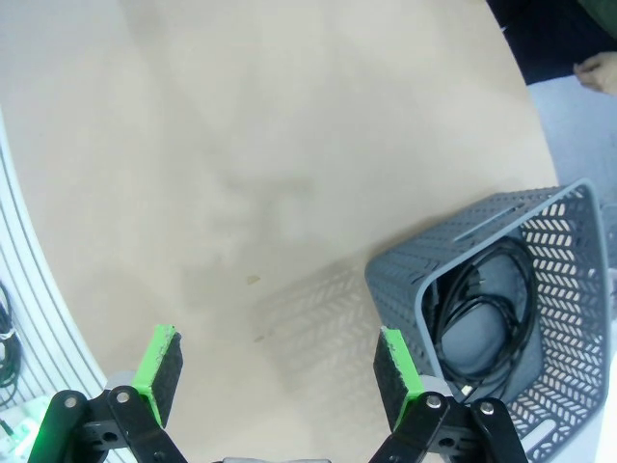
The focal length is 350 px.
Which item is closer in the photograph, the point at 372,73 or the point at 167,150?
the point at 167,150

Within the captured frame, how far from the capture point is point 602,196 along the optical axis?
58.31 inches

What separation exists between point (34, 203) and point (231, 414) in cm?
30.0

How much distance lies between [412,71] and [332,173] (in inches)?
5.70

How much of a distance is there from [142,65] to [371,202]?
0.26 metres

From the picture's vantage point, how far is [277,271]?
326 mm

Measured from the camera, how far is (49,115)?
0.27 meters

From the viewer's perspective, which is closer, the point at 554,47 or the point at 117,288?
the point at 117,288

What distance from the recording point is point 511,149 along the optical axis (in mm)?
363

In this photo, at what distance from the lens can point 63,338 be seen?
0.954 ft

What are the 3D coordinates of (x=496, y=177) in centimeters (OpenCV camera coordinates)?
(21.8, -7.1, 36.2)

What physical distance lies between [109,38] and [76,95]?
6.8 centimetres

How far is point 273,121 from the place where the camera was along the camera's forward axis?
313 millimetres

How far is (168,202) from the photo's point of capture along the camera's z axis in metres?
0.30

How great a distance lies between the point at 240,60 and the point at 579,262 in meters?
0.40

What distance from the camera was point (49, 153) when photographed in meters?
0.28

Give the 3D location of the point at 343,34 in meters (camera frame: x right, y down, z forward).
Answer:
(0.036, -0.210, 0.316)

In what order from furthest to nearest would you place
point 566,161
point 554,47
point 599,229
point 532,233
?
point 566,161
point 554,47
point 532,233
point 599,229

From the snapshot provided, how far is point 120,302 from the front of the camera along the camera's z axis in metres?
0.30

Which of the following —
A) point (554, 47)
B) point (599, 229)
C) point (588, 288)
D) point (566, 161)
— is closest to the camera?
point (599, 229)

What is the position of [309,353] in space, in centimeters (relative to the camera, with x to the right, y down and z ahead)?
(0.1, 11.5, 33.9)

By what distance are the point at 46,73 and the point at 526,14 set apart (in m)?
0.83

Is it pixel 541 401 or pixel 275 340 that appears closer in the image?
pixel 275 340
